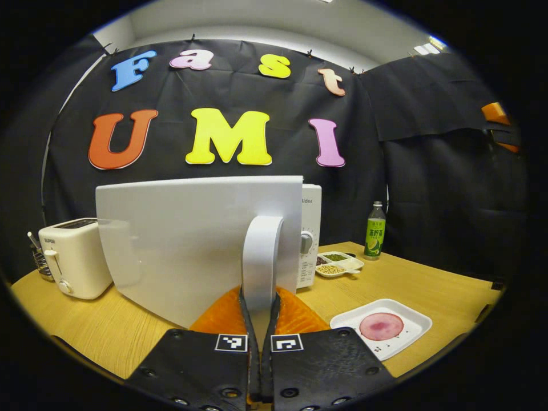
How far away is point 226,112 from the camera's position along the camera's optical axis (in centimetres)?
66.0

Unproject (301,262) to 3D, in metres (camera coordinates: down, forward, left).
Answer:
(0.121, 0.325, -0.052)

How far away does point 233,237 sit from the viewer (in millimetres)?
137

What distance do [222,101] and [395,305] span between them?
950 millimetres

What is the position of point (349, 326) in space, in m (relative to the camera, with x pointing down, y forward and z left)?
(0.220, 0.215, -0.127)

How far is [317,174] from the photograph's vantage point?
769 millimetres

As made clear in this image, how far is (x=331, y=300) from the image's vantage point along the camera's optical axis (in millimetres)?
307

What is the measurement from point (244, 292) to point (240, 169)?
2.024 ft

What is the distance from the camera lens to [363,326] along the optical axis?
20.7cm

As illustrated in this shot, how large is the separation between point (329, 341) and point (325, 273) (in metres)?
0.389

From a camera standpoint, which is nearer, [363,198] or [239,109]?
[239,109]

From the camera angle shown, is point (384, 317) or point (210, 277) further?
point (384, 317)

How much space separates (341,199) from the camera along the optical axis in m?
0.811

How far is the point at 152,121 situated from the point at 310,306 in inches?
33.29

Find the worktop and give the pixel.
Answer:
(413, 279)

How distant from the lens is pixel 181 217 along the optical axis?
14.0cm

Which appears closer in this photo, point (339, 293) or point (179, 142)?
point (339, 293)

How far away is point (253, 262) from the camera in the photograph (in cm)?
10.8

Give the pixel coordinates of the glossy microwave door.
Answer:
[185, 239]
